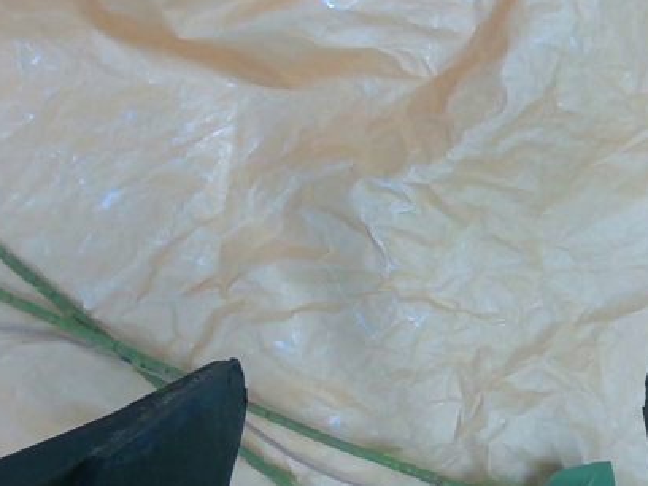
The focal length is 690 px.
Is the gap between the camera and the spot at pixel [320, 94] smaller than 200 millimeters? No
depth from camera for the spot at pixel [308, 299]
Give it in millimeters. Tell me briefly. The estimated depth of the spot at pixel [308, 299] from the camera is 336 millimeters.
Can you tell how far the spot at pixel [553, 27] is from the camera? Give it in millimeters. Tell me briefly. In camera coordinates, the spot at pixel [553, 27] has a depth of 307 millimeters.
